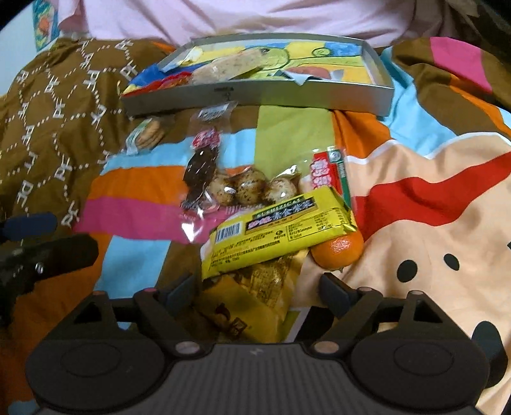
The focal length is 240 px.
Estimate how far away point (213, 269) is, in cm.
15.1
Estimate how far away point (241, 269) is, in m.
0.150
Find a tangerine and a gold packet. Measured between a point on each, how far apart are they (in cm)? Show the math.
Tangerine: pixel (340, 252), depth: about 14.8 cm
Gold packet: pixel (253, 303), depth: about 12.6 cm
Offset across the image: about 6.2 cm
Depth offset = 14.8 - 12.6 = 2.2 cm
Straight-line distance = sqrt(offset across the image^2 + depth offset^2) = sqrt(6.2^2 + 2.2^2) = 6.6 cm
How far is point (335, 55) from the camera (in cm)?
32.1
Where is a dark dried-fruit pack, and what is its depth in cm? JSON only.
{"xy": [200, 169], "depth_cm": 20.7}
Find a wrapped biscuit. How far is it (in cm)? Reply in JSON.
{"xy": [145, 135], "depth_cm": 24.9}
